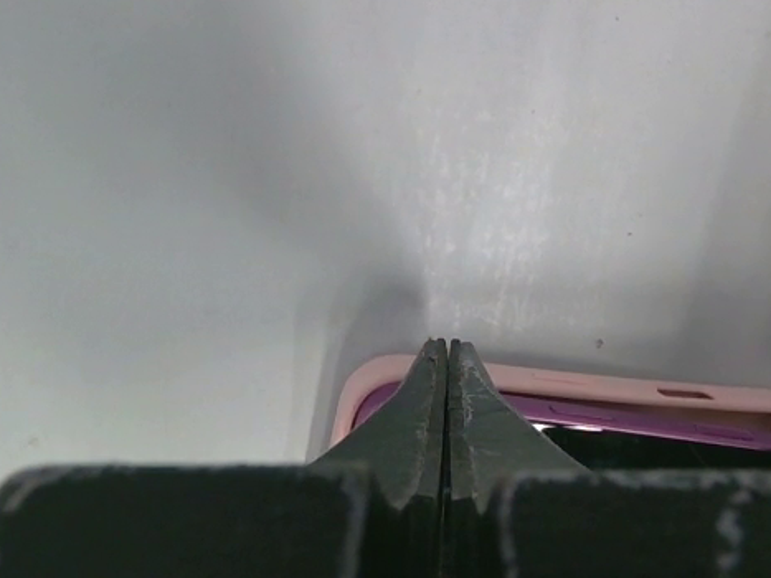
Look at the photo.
Gripper pointing at the pink case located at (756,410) with under 4.3 cm of offset from its axis?
(A) Yes (B) No

B

